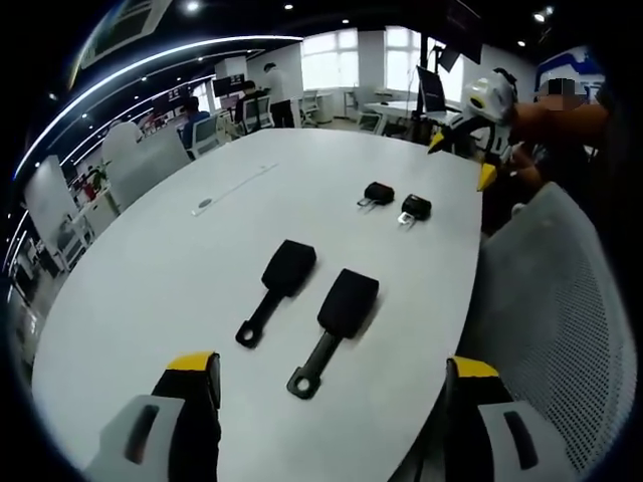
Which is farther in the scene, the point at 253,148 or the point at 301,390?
the point at 253,148

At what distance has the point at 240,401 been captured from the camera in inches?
6.98

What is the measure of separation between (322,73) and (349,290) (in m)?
5.277

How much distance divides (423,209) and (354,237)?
0.466ft

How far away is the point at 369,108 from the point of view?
2124 millimetres

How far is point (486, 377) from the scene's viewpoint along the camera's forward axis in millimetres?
65

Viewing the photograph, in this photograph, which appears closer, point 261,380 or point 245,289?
point 261,380

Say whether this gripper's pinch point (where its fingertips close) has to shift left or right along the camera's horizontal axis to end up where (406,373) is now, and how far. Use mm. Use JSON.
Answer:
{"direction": "right", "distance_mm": 77}

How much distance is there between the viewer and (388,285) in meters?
0.273

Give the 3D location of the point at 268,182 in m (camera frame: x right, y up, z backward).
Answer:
(-0.158, 0.187, -0.502)

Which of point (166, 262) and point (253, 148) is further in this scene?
point (253, 148)

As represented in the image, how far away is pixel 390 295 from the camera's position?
26.2 centimetres

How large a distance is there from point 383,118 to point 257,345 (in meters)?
2.534

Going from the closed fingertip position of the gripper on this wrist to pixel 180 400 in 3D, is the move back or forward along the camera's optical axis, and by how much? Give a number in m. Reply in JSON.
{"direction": "back", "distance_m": 0.062}

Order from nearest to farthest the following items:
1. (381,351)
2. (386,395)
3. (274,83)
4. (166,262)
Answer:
(386,395), (381,351), (166,262), (274,83)

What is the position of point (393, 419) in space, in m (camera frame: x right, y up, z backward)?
(0.062, -0.163, -0.160)

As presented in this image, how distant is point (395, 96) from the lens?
3264 mm

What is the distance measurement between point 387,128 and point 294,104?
1669 millimetres

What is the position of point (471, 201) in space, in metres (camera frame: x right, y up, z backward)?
(0.327, 0.127, -0.407)

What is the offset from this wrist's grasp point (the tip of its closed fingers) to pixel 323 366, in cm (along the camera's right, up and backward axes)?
(-1.2, -5.9, -9.1)

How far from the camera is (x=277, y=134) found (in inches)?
35.57

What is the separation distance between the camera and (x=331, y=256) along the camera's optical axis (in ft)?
1.033

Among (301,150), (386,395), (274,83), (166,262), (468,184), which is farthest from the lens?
(274,83)

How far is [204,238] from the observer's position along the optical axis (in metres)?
0.368

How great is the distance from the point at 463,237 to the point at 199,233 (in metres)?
0.511

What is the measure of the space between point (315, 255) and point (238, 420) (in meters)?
0.236

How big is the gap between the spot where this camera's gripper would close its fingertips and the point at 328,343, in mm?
111
